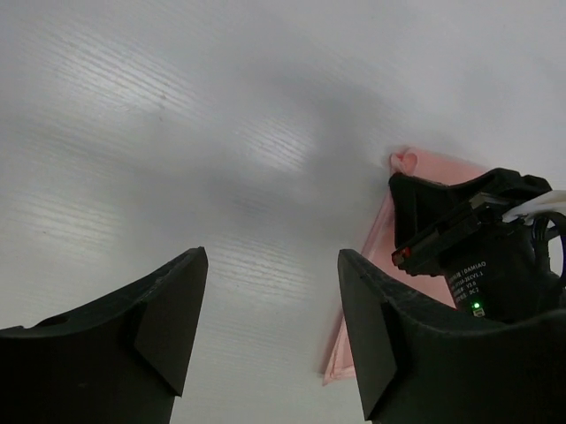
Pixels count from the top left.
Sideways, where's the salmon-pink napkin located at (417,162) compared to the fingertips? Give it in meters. 0.132 meters to the right
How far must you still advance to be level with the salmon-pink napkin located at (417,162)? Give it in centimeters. 16.5 centimeters
